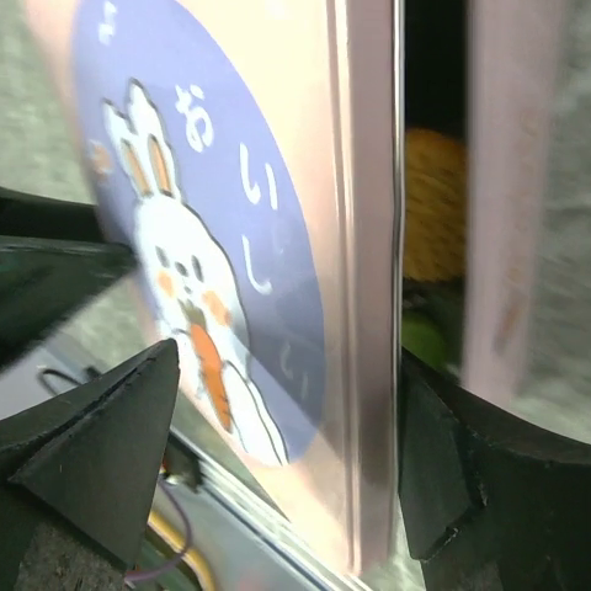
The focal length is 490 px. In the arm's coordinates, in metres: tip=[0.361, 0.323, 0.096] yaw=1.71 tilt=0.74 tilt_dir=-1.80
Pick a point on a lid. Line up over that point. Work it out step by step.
Lid: at (239, 126)
Going straight down, the gripper lands at: (276, 352)
Offset right in the image ≈ -0.008 m
Offset up in the image ≈ 0.068 m
Image right, in the arm's axes = (cos(yaw), sin(yaw)) = (cos(1.71), sin(1.71)) = (-0.139, 0.990)
Image up, in the arm's axes = (-sin(yaw), cos(yaw)) = (-0.990, -0.139)
Move = offset right × image right + offset up × image up = -0.008 × (-0.139, 0.990) + 0.068 × (-0.990, -0.139) = (-0.066, -0.017) m
Goal = tip + move = (0.361, 0.323) + (-0.066, -0.017) = (0.295, 0.306) m
Distance to move = √((-0.066)² + (-0.017)²) = 0.068 m
Lined up to begin with (within 0.02 m)? 0.068 ≥ 0.02, so no
